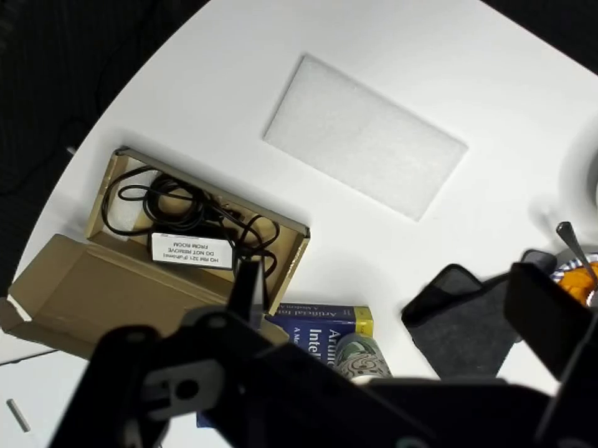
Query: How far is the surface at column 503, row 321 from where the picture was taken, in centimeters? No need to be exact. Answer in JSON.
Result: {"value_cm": 63}
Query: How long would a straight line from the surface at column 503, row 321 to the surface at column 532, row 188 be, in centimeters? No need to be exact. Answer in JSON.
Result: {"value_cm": 19}
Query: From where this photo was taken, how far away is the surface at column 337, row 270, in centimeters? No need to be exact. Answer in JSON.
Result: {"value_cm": 64}
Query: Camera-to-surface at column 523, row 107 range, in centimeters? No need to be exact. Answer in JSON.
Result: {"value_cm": 57}
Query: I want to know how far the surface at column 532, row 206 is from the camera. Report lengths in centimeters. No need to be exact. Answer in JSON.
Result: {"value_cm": 61}
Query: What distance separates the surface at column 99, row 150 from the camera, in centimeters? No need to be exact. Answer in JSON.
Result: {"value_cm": 59}
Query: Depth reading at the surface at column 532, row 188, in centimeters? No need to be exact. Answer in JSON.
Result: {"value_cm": 60}
